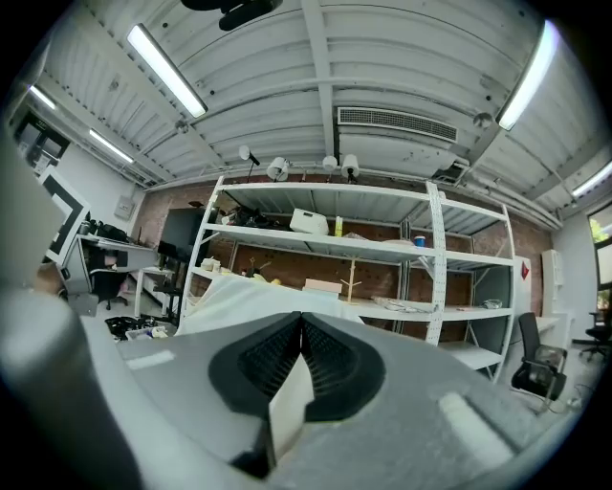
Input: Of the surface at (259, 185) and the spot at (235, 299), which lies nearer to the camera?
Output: That would be the spot at (235, 299).
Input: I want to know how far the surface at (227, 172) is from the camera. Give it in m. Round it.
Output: Looks like 2.1 metres.
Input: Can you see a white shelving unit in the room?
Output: Yes, there is a white shelving unit against the brick wall.
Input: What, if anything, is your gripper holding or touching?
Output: A thin, flat, cream-coloured piece
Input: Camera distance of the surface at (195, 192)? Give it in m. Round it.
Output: The depth is 2.4 metres.
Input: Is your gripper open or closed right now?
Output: My gripper looks closed, with the tips of its fingers together.
